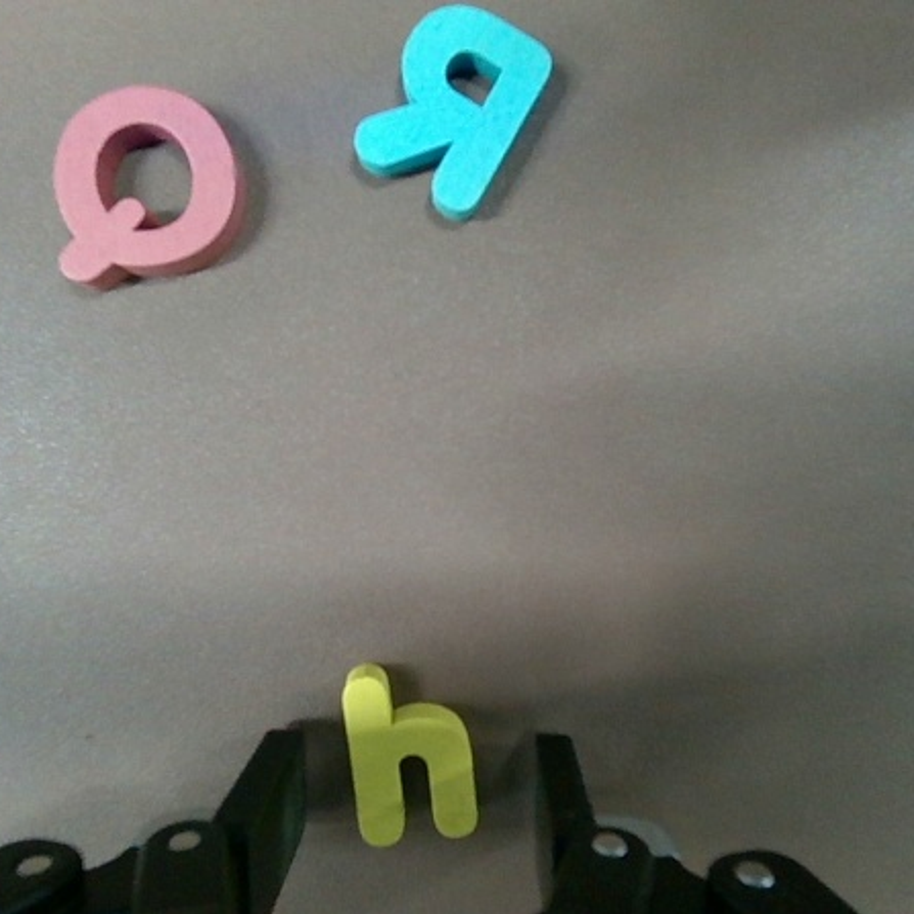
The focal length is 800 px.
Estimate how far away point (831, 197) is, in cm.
15.4
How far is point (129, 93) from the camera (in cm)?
14.0
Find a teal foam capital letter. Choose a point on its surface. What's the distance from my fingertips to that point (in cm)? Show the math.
Where the fingertips would meet: pixel (416, 799), depth ≈ 16.4 cm
Teal foam capital letter: pixel (457, 133), depth ≈ 14.3 cm
Ahead = object depth - fingertip depth = 14.3 - 16.4 = -2.1 cm
Right of the fingertips ≈ 0.9 cm
Down from the fingertips ≈ -12.8 cm
Distance = √(ahead² + right² + down²) = √((-2.1)² + 0.9² + (-12.8)²) = 13.0 cm
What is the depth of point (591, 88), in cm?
15.1
